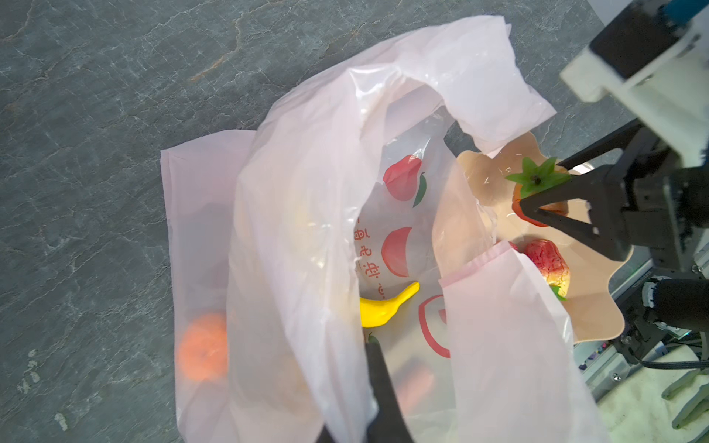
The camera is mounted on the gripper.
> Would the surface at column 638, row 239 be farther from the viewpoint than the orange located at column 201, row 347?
No
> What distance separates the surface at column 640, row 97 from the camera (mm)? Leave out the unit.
142
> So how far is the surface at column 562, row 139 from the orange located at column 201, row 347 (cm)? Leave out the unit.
57.5
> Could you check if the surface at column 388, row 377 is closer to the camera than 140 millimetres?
Yes
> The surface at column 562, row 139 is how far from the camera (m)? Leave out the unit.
0.402
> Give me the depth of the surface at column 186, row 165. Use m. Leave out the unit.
0.300
